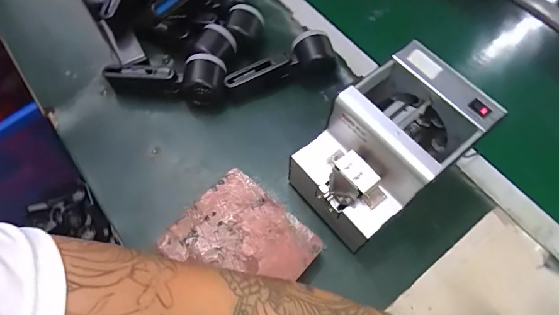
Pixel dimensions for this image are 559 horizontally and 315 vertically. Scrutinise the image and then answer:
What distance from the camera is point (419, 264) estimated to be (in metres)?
0.442

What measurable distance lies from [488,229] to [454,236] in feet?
0.150

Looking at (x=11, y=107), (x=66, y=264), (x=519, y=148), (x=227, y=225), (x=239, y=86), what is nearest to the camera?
(x=66, y=264)

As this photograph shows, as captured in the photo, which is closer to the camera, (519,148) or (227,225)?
(227,225)

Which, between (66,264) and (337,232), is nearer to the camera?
(66,264)

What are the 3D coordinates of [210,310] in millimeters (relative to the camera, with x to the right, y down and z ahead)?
(-46, 103, 243)

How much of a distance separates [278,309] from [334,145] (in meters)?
0.218

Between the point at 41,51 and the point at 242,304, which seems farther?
the point at 41,51

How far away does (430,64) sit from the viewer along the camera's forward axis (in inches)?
15.16

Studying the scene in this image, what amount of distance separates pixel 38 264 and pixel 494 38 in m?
1.264

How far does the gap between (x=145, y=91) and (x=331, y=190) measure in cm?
31.8

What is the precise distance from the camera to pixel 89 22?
0.599m

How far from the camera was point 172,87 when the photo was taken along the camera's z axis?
0.526 meters

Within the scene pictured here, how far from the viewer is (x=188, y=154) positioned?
0.515m

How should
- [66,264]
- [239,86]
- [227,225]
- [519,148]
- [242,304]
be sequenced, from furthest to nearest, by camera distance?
[519,148]
[239,86]
[227,225]
[242,304]
[66,264]

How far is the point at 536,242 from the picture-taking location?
449 millimetres

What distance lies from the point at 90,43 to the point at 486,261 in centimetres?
70.0

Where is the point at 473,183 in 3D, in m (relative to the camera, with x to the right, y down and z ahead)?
(0.259, 0.035, 0.484)

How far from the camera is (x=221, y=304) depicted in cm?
24.7

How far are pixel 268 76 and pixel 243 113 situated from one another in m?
0.065

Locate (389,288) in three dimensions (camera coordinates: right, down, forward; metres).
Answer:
(0.132, 0.158, 0.435)

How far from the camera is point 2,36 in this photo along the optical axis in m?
0.633

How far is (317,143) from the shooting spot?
1.395ft
